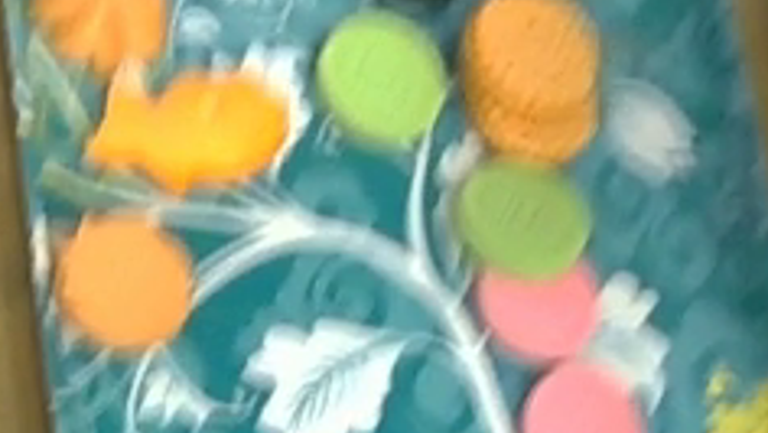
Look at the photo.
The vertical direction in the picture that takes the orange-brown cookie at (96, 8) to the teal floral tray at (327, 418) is down.
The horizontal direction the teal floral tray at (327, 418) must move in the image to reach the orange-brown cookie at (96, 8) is left.
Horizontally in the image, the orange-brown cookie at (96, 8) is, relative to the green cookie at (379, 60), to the left.
